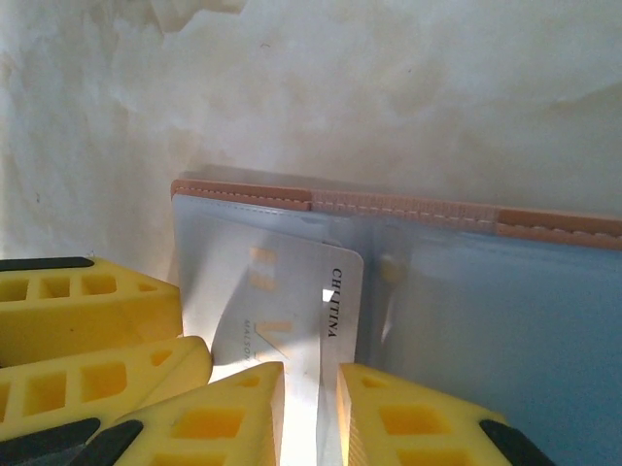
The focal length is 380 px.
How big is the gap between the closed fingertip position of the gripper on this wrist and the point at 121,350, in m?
0.052

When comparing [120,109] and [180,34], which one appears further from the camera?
[120,109]

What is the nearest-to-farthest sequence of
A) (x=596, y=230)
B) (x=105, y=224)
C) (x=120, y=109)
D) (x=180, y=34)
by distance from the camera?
(x=596, y=230) → (x=180, y=34) → (x=120, y=109) → (x=105, y=224)

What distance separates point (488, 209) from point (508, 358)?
0.031 m

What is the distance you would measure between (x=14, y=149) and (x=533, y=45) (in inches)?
9.90

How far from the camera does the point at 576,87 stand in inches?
2.52

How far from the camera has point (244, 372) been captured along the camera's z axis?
8.3 cm

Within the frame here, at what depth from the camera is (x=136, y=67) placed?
133mm

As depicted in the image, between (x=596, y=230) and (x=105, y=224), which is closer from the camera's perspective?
(x=596, y=230)

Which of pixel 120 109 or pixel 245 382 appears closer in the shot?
pixel 245 382

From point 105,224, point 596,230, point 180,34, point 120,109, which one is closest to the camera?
point 596,230

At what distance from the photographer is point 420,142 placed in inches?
3.20

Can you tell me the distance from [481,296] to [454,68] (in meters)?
0.046

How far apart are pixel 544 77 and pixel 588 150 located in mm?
15

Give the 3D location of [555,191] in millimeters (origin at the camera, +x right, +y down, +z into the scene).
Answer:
(44, -8, 69)

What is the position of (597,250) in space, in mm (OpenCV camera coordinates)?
(50, 2, 67)

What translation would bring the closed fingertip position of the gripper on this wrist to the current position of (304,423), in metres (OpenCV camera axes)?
(-0.002, 0.016, 0.012)

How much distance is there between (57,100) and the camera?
17.1 cm

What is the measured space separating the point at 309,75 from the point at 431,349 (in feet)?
0.235

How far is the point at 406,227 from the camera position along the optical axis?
8.7cm

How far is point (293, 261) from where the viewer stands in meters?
0.097

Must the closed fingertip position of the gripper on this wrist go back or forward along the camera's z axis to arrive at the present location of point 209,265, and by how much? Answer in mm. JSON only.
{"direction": "forward", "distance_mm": 23}

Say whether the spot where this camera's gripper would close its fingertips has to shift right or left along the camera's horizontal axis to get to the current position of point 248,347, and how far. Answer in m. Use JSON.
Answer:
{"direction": "left", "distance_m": 0.019}

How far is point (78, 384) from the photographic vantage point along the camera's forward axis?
0.090 metres

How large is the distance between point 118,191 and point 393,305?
12.3cm

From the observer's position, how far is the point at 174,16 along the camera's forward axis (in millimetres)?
117

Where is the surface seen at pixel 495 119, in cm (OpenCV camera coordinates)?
(3.5, -2.2, 7.2)
